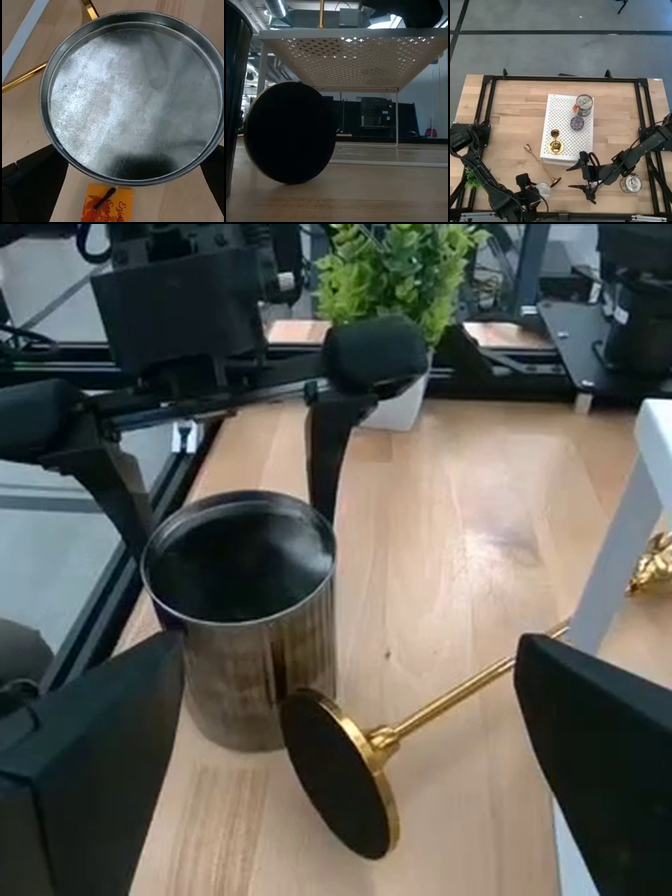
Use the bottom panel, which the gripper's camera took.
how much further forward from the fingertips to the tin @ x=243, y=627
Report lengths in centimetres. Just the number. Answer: 8.9
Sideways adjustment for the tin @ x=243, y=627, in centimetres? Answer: left by 2.9
